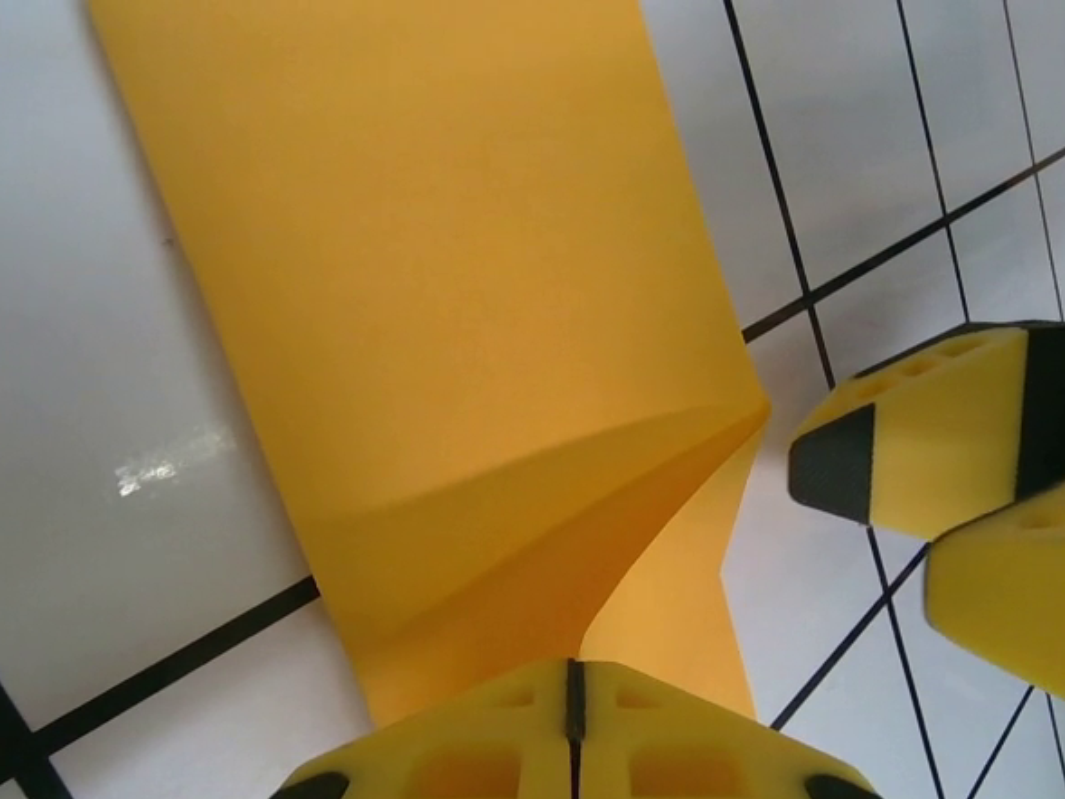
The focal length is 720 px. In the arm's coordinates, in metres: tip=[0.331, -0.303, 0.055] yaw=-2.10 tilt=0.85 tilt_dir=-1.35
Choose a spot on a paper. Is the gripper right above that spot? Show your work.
Paper: at (442, 308)
Spot straight below the gripper: (422, 644)
Gap right in the picture ≈ 0.002 m
Gap up in the picture ≈ 0.060 m
Picture right, in the arm's axes = (cos(yaw), sin(yaw)) = (cos(-2.10), sin(-2.10)) = (-0.505, -0.863)
Picture up, in the arm's axes = (-sin(yaw), cos(yaw)) = (0.863, -0.505)
Move = gap right · picture right + gap up · picture up = 0.002 · (-0.505, -0.863) + 0.060 · (0.863, -0.505) = (0.051, -0.032) m
New position = tip + move = (0.331, -0.303) + (0.051, -0.032) = (0.382, -0.335) m
Distance to move = √(0.051² + (-0.032)²) = 0.060 m
Lined up (within 0.02 m)? 0.060 ≥ 0.02, so no
